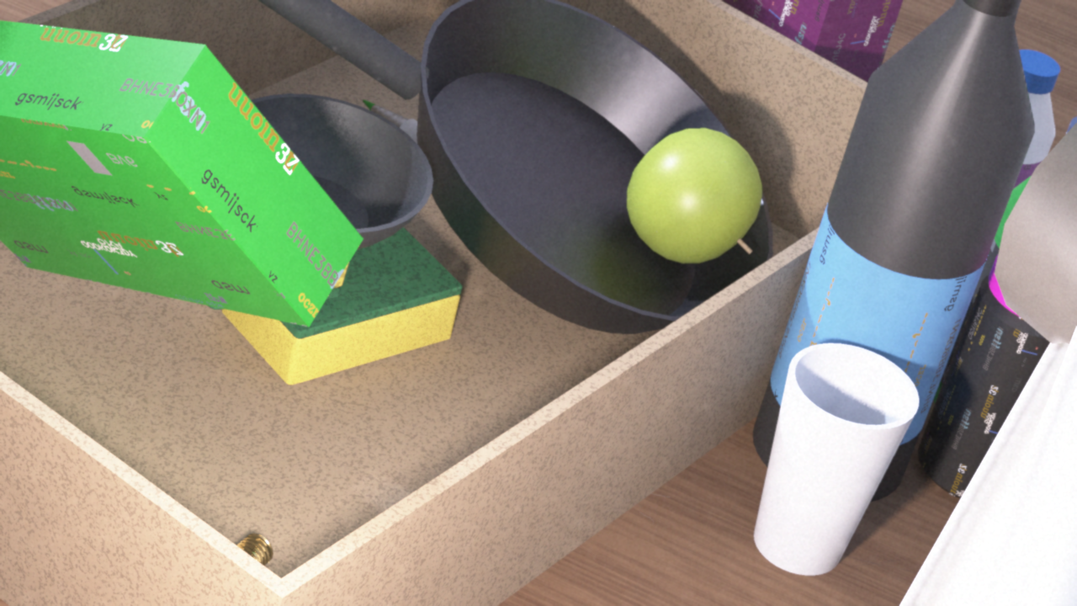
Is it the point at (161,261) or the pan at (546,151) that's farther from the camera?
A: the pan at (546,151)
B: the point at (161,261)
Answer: A
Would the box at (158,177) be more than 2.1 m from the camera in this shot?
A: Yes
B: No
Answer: B
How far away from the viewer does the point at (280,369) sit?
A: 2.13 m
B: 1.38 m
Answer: B
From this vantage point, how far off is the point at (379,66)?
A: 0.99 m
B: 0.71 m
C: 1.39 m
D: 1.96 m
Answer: C
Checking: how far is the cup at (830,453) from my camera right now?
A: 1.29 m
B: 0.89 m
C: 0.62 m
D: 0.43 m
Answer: A
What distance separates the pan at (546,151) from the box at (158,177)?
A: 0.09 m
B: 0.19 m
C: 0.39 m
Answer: C
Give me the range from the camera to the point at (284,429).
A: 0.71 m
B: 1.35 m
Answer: B
